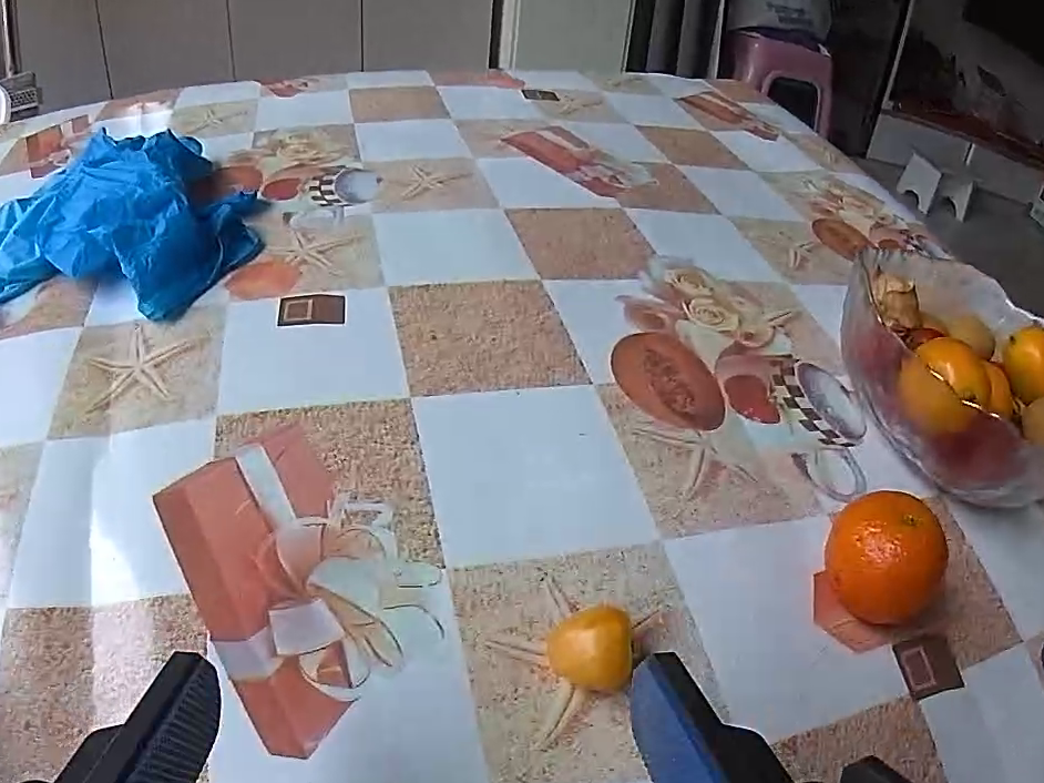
### Trimming the picture from its right side, which would disappear sooner: the big orange @ (886, 557) or the small yellow fruit @ (592, 646)?
1) the small yellow fruit
2) the big orange
2)

### Hauling the big orange @ (886, 557) over to the small yellow fruit @ (592, 646), which side of the big orange @ (886, 557) is the trailing side, left or right?
1) right
2) left
1)

